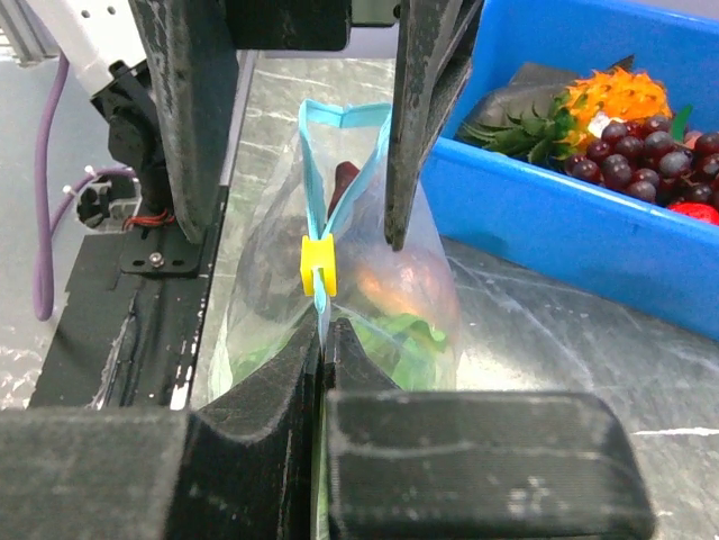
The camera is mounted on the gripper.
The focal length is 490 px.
the depth at the point at (649,83) in centimetres?
=> Roughly 44.6 centimeters
What's the distance from my viewpoint to the point at (392,489) in centimetres?
=> Roughly 3.0 centimeters
What's the camera's distance to the point at (515,91) in centimetres?
=> Roughly 51.5 centimeters
